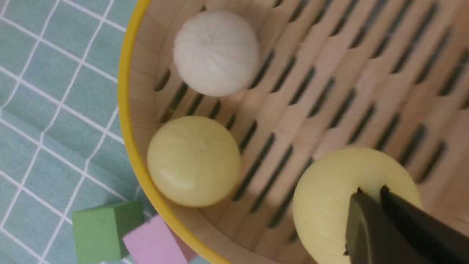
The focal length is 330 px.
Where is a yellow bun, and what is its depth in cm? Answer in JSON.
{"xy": [192, 157], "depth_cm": 17.9}
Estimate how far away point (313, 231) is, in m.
0.116
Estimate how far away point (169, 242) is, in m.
0.209
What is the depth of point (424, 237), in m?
0.082
